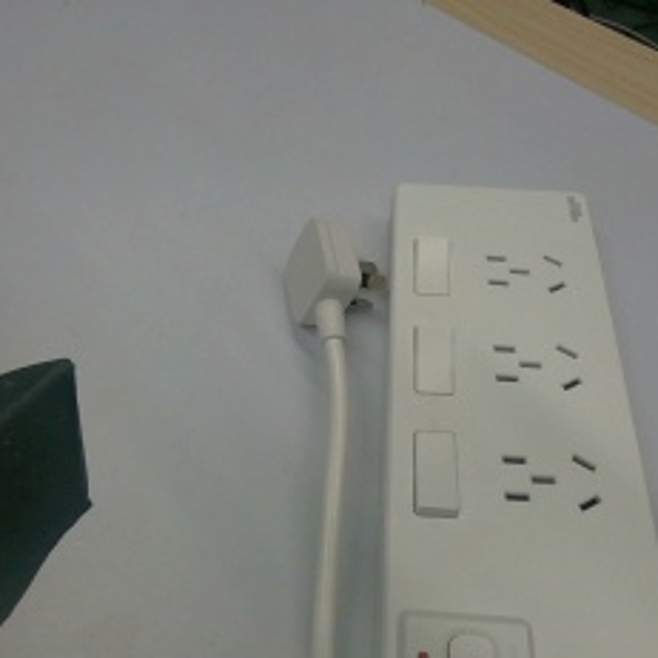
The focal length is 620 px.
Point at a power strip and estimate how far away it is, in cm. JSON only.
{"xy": [522, 599], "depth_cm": 18.2}
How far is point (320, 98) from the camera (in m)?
0.353
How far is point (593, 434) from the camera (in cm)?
21.1
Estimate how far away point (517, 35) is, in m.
0.406
